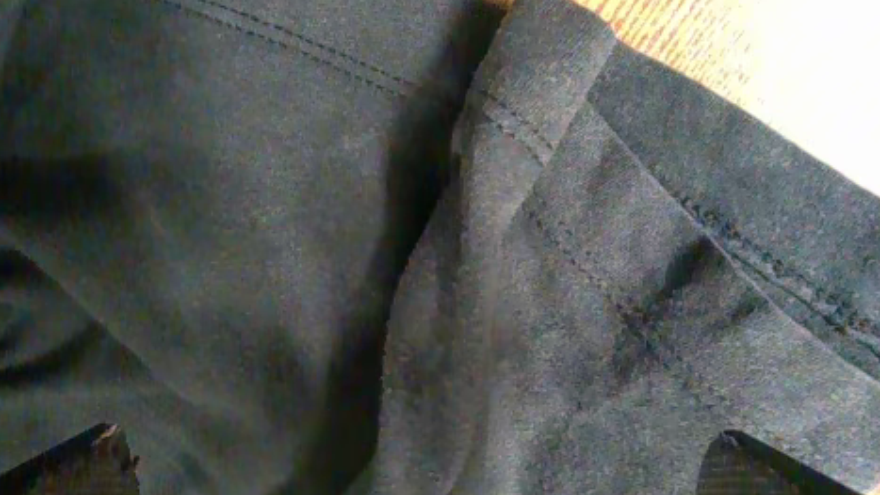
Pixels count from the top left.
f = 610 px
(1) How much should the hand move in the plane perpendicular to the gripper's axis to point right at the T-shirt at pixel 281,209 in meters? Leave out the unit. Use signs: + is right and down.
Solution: -0.033, -0.016
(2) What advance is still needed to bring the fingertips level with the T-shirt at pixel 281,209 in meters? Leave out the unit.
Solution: 0.064
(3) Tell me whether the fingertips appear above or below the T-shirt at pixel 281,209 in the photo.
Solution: below
